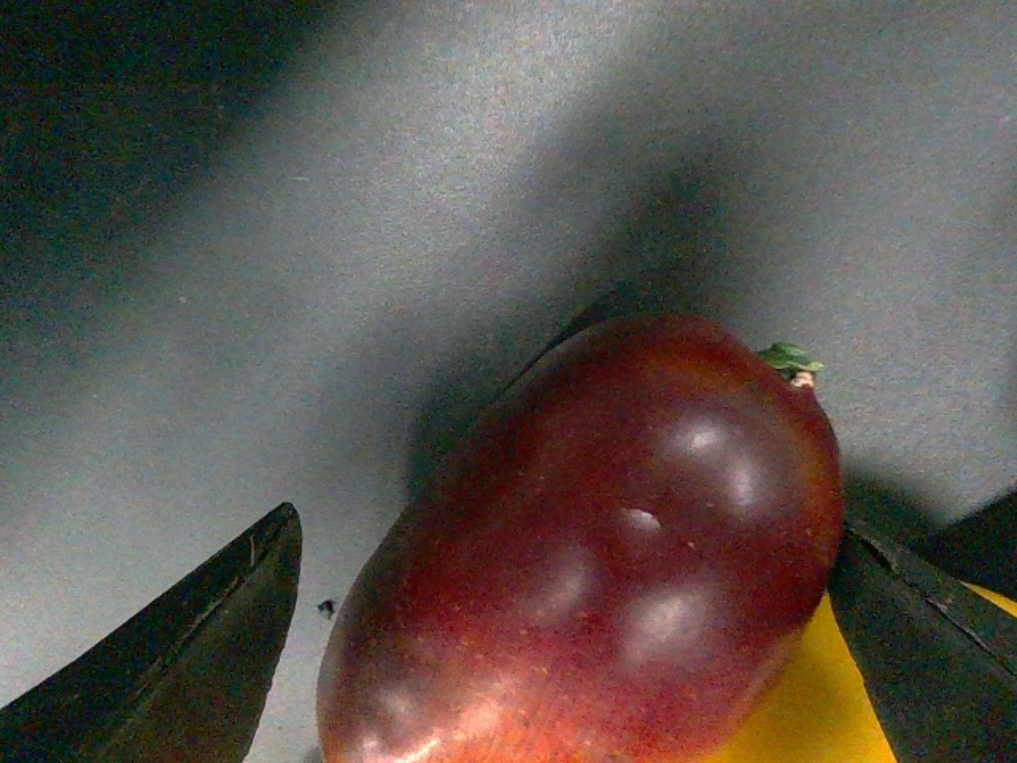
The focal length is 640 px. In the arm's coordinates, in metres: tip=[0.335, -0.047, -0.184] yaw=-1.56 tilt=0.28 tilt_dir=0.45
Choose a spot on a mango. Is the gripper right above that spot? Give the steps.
Mango: pixel (604, 574)
Where the gripper would land: (558, 530)
Error right in the picture: about 0.006 m
Error up in the picture: about 0.004 m
Picture right, in the arm's axes = (cos(yaw), sin(yaw)) = (cos(-1.56), sin(-1.56)) = (0.011, -1.000)
Picture up, in the arm's axes = (-sin(yaw), cos(yaw)) = (1.000, 0.011)
Move = error right * picture right + error up * picture up = 0.006 * (0.011, -1.000) + 0.004 * (1.000, 0.011) = (0.004, -0.006) m
Target = tip + move = (0.335, -0.047) + (0.004, -0.006) = (0.339, -0.053) m
Length of the move = sqrt(0.004^2 + (-0.006)^2) = 0.007 m
Lined up (within 0.02 m)? 0.007 < 0.02, so yes
